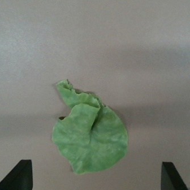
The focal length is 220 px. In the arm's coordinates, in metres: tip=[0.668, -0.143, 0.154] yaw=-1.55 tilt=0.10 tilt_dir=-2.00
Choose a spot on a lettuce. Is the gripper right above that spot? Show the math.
Lettuce: pixel (89, 135)
Going straight down, the gripper lands at: (94, 120)
Gap right in the image ≈ -0.009 m
Gap up in the image ≈ -0.025 m
Image right, in the arm's axes = (cos(yaw), sin(yaw)) = (cos(-1.55), sin(-1.55)) = (0.021, -1.000)
Image up, in the arm's axes = (-sin(yaw), cos(yaw)) = (1.000, 0.021)
Move = gap right × image right + gap up × image up = -0.009 × (0.021, -1.000) + (-0.025) × (1.000, 0.021) = (-0.025, 0.008) m
Goal = tip + move = (0.668, -0.143) + (-0.025, 0.008) = (0.643, -0.135) m
Distance to move = √((-0.025)² + 0.008²) = 0.026 m
Lined up (within 0.02 m)? 0.026 ≥ 0.02, so no
